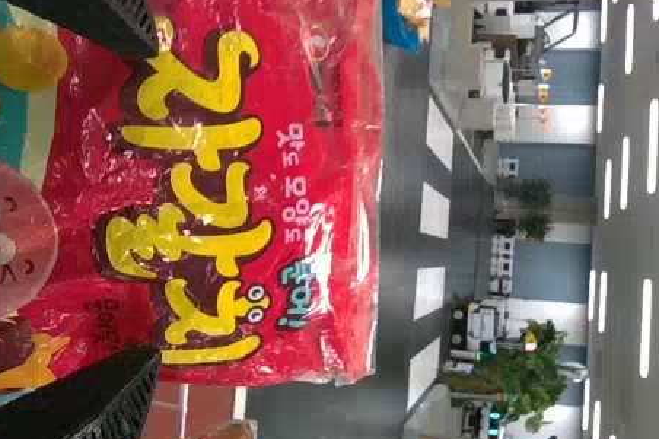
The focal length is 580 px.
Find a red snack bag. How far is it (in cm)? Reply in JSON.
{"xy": [213, 166], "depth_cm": 18.9}
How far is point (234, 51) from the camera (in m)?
0.192
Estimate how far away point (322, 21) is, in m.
0.212
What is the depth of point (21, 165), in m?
0.175
